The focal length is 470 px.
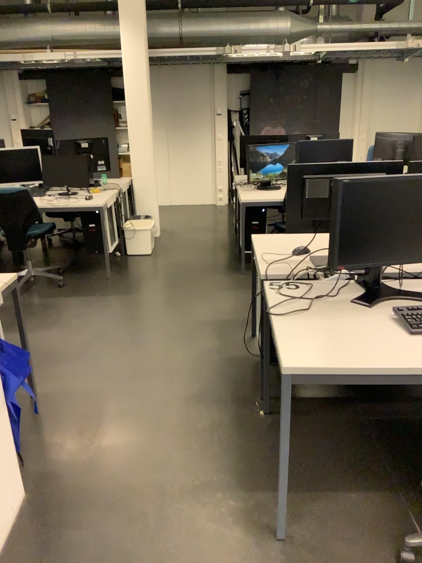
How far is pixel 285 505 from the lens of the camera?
187 centimetres

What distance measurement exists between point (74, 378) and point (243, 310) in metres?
1.46

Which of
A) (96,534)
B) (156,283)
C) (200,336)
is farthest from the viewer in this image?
(156,283)

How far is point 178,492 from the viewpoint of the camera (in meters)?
1.95

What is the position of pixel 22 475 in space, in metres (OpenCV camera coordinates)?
(-0.82, 0.87, 2.04)

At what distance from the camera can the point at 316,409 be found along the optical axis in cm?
244

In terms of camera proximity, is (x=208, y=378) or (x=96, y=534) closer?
(x=96, y=534)

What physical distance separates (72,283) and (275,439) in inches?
108

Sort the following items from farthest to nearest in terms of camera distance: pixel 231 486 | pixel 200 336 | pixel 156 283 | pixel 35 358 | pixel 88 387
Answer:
pixel 156 283 → pixel 200 336 → pixel 35 358 → pixel 88 387 → pixel 231 486

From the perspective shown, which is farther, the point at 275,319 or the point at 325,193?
the point at 325,193

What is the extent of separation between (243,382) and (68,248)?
109 inches

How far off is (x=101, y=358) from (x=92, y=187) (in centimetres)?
221

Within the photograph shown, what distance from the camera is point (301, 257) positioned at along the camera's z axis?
2547 millimetres

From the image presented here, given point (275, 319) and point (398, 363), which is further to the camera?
point (275, 319)

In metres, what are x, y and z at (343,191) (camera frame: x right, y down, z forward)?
(0.52, -0.33, 1.83)

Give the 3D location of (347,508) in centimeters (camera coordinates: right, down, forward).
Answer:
(54, 92, 186)

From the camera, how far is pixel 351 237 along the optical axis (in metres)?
1.89

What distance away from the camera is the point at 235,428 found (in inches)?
92.1

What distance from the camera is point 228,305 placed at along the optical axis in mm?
3812

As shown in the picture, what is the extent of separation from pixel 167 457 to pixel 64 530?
53cm

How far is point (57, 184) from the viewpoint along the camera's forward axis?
4.80 m

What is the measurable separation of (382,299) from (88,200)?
318cm

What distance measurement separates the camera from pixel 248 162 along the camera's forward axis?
4.78 metres
